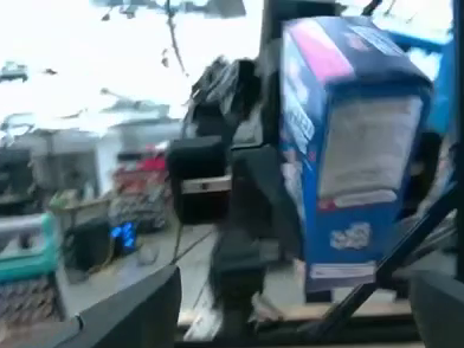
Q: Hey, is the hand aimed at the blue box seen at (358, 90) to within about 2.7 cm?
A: nope
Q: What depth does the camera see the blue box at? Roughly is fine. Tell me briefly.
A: The blue box sits about 13 cm away.
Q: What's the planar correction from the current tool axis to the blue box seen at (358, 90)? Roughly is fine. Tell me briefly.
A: Move 2 cm right and 5 cm up.
